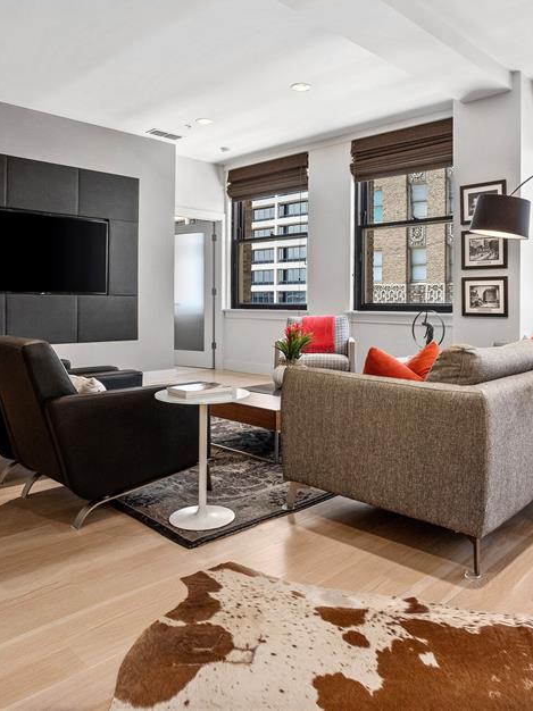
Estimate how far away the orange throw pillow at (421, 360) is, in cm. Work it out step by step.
Opposite edges: (438, 344), (412, 372)
Actual size ~ 18.3 cm
Size in the image = sqrt((438 - 412)**2 + (372 - 344)**2) = 38 px
Focal length ~ 580 px
Depth = focal length * actual size / size in the image = 580 * 18.3 / 38 = 279.3 cm
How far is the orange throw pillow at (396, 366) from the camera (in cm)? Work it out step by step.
Opposite edges: (363, 366), (422, 378)
Actual size ~ 25.6 cm
Size in the image = sqrt((422 - 363)**2 + (378 - 366)**2) = 60 px
Depth = focal length * actual size / size in the image = 580 * 25.6 / 60 = 247.5 cm
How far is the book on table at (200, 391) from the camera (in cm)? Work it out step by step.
Opposite edges: (166, 392), (235, 388)
Actual size ~ 29.0 cm
Size in the image = sqrt((235 - 166)**2 + (392 - 388)**2) = 69 px
Depth = focal length * actual size / size in the image = 580 * 29.0 / 69 = 243.8 cm
